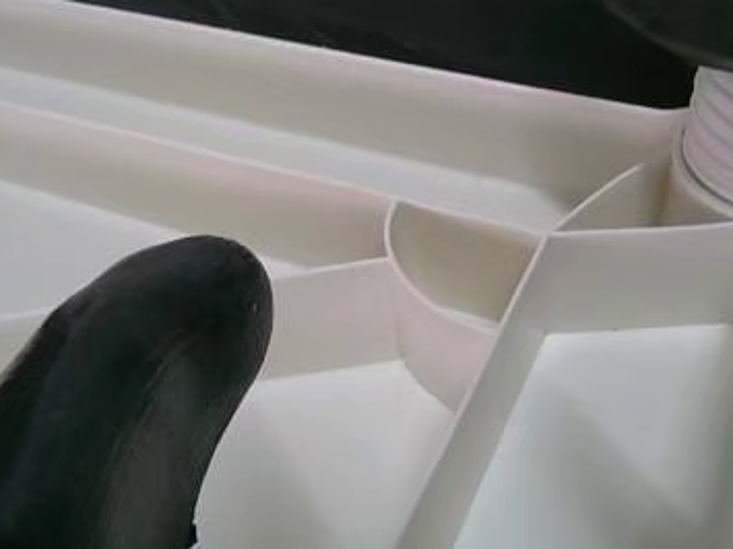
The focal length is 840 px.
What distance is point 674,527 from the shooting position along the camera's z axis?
0.503ft

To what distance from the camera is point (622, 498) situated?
160 millimetres

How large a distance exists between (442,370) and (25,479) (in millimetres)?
129

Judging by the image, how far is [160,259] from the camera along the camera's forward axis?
0.090 metres

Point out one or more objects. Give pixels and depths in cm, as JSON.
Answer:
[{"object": "corner socket", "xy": [686, 178], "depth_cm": 17.7}]

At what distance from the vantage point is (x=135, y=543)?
70 mm

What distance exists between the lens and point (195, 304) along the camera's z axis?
83mm

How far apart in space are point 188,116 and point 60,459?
0.694ft

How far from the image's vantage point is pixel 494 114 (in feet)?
0.696

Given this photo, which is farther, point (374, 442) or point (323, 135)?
point (323, 135)

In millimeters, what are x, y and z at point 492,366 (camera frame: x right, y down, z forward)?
(26, 19, 168)

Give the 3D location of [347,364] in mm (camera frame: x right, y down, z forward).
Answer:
(-4, 21, 198)

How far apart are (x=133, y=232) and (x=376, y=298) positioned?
0.086 m

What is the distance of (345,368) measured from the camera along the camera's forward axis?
0.653 ft

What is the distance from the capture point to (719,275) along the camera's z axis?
16.8 centimetres

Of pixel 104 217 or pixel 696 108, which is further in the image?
pixel 104 217

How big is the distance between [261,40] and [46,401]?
0.185m
